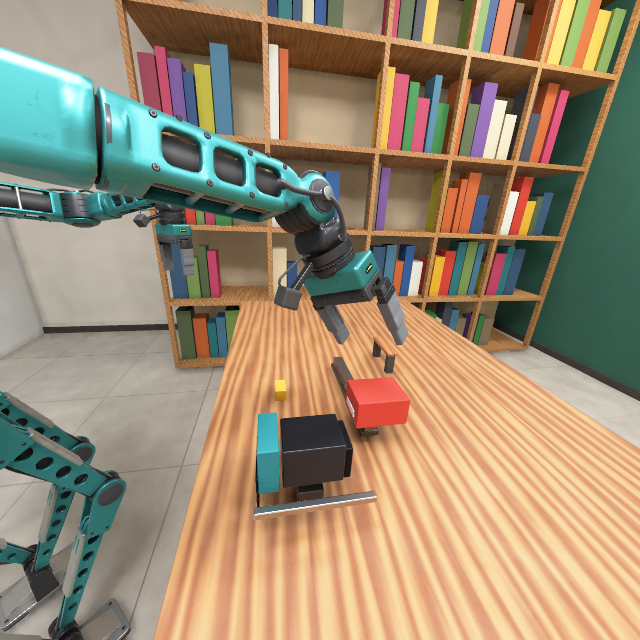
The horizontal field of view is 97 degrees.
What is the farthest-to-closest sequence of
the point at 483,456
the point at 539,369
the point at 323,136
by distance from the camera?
the point at 539,369, the point at 323,136, the point at 483,456

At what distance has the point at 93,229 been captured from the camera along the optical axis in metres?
2.35

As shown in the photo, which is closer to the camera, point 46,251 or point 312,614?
point 312,614

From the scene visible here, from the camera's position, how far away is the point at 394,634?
10.99 inches

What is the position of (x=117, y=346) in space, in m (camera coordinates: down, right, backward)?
(0.226, -1.727, -2.383)

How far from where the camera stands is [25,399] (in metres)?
1.70

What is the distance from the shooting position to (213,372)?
2.06 meters

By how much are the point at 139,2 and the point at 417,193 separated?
203.1 centimetres

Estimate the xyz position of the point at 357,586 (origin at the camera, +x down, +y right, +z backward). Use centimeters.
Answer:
(29.9, 4.2, -31.4)

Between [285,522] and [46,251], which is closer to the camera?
[285,522]

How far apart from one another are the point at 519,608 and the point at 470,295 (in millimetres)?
2391

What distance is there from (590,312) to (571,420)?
91.51 inches

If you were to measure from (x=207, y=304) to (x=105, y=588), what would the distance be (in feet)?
4.67

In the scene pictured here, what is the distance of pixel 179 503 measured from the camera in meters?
1.14

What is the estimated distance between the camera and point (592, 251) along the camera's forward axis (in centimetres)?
220.7

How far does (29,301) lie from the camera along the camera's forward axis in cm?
240.6

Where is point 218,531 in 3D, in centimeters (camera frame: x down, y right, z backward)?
(27.4, -13.1, -36.2)

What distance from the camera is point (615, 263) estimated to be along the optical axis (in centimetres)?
206.4

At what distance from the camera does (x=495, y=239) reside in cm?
214.8

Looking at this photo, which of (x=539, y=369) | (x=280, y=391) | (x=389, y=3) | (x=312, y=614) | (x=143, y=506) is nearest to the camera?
(x=312, y=614)

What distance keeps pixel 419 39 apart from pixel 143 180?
2.26 meters

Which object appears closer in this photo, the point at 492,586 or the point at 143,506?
the point at 492,586

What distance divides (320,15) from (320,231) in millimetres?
2019
